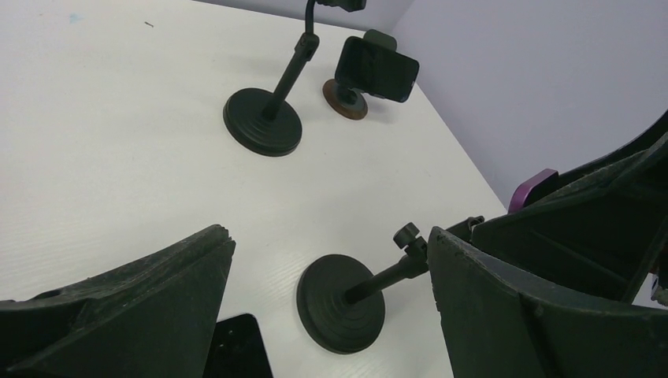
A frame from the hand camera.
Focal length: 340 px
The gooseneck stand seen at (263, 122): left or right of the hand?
left
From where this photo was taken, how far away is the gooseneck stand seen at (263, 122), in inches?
about 18.3 inches
